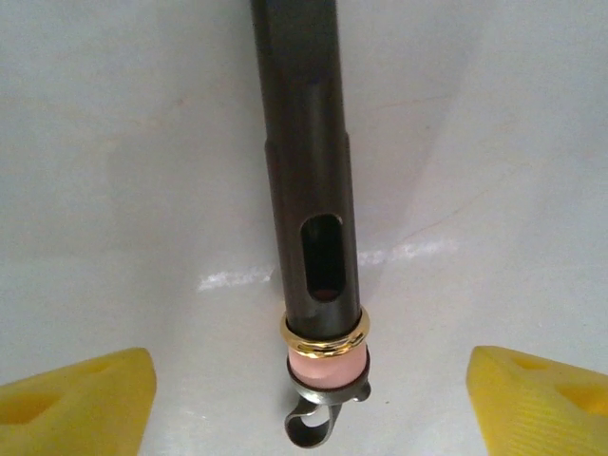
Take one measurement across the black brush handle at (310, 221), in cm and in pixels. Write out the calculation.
True size ≈ 2.2 cm
Edges: (274, 224), (354, 218)
Size in pixels = √((354 − 274)² + (224 − 218)²) = 80 px
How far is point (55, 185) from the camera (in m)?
0.104
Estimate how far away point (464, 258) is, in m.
0.144
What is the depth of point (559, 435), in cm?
6.5
